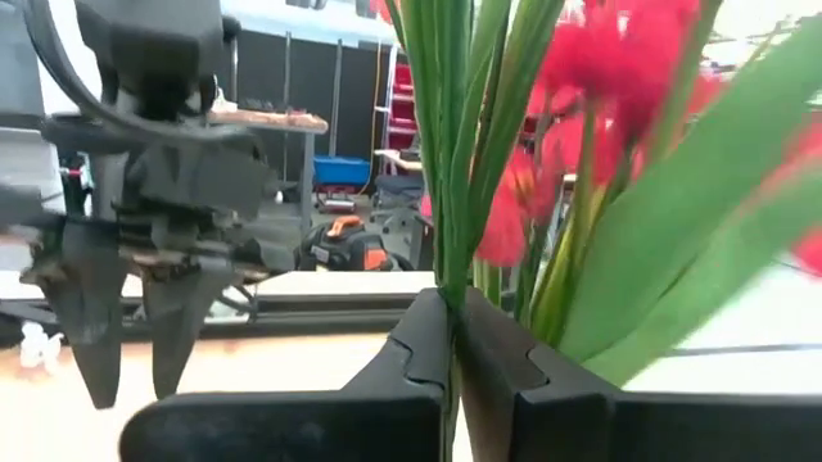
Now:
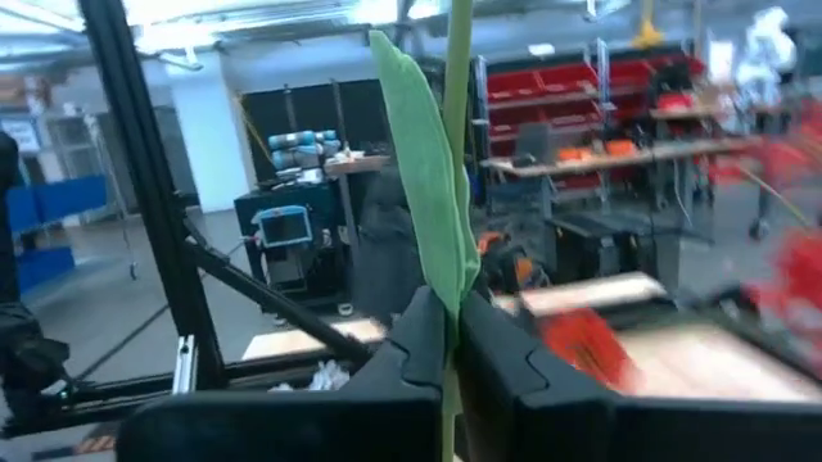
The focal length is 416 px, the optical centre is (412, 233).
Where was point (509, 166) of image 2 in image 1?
[397, 158]
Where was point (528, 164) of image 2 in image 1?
[414, 160]
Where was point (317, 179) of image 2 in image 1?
hidden
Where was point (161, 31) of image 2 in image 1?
out of view
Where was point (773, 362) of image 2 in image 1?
hidden
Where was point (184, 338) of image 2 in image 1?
out of view
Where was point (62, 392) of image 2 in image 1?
out of view
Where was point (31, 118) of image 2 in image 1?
out of view
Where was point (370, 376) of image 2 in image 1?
on the gripper
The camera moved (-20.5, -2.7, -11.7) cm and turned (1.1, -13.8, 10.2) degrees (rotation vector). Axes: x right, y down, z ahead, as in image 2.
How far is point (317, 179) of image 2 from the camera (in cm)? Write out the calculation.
Match in image 1: hidden, so can't triangulate
Depth by eye ≈ 261.8 cm
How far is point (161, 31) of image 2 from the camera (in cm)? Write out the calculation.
Match in image 1: out of view, so can't triangulate
Depth by eye ≈ 428.3 cm
